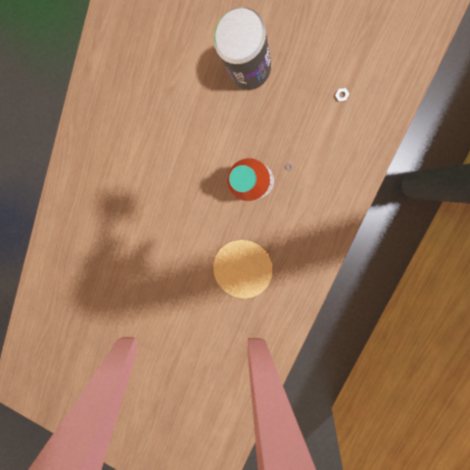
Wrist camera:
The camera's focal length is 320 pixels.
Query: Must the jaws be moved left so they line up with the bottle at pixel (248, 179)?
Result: no
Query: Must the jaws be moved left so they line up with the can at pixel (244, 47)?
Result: no
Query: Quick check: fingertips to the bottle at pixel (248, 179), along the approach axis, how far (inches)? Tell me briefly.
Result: Still 11.0 inches.
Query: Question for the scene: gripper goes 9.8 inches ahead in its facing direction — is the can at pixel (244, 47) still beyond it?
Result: yes
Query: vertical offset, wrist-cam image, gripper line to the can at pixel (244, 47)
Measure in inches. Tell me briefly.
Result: Roughly 5.5 inches up.
